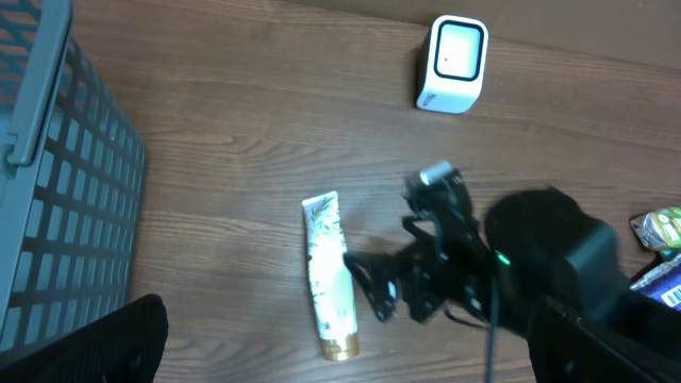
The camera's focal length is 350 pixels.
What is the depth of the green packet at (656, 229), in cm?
53.4
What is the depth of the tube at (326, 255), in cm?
45.2
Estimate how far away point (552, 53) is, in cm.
63.1
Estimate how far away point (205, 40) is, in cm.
54.6
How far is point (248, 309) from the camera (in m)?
0.467
